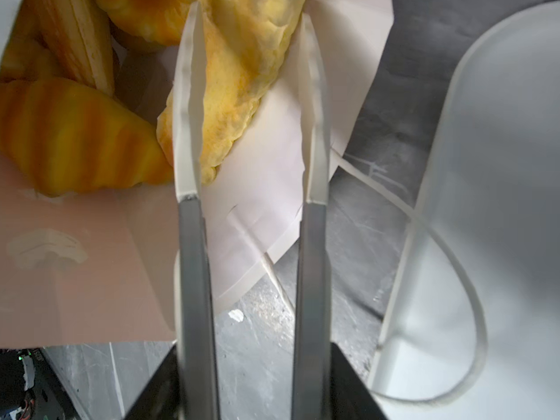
Query: you're the gripper. is the long pale pastry near (240, 91) less than 4.8 centimetres from your fingertips? True or false?
Result: false
Query: Sideways adjustment for the ribbed croissant near (74, 141)? No need to be exact. Write numbers in words.
Result: eleven centimetres left
Query: How far forward, along the gripper's axis, is the ribbed croissant near (74, 141) from the tips of the jaws? No need to be exact. Write numbers in words.
Result: twelve centimetres
Query: how far up or down should you move the gripper, in its own frame, to line up on the ribbed croissant near (74, 141)? No need to be exact. Write numbers in words.
Result: three centimetres up
